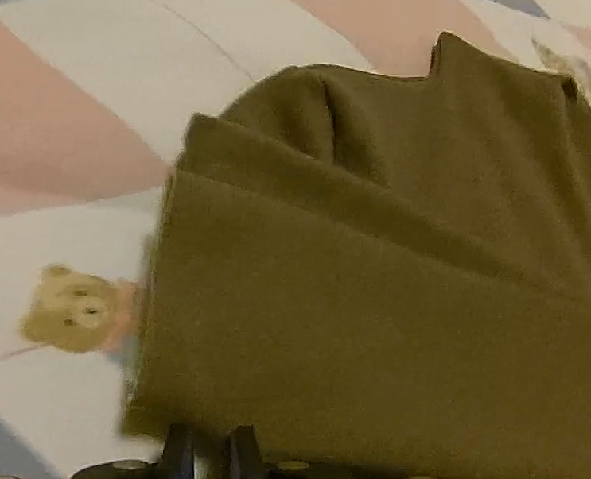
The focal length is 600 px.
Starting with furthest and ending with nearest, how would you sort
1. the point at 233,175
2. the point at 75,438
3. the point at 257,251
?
1. the point at 233,175
2. the point at 257,251
3. the point at 75,438

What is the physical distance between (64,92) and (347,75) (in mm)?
128

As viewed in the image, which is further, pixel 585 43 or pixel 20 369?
pixel 585 43

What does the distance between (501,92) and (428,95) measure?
0.06 meters

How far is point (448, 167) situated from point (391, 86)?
0.05 m

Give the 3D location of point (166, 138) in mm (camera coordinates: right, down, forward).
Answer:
(-53, -43, 241)

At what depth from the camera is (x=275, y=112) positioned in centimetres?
25.0

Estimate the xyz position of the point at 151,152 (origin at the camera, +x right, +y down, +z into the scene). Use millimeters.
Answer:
(-58, -36, 236)

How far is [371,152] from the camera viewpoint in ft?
0.83

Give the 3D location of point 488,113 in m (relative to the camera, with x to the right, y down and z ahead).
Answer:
(0.106, -0.070, 0.309)

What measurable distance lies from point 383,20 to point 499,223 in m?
0.14

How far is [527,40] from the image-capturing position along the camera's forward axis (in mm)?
397

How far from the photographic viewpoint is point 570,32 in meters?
0.44

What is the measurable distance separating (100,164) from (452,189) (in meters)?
0.16

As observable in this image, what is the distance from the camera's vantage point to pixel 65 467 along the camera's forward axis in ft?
0.52

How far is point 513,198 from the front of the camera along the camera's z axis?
0.951ft

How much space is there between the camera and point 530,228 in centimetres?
28.4

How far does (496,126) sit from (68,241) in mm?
227

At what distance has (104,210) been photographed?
0.708ft

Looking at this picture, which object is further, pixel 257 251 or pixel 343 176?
pixel 343 176

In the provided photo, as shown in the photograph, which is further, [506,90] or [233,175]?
[506,90]

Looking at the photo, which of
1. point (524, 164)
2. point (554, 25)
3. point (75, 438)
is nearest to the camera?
point (75, 438)

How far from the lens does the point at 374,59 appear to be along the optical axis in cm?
30.4
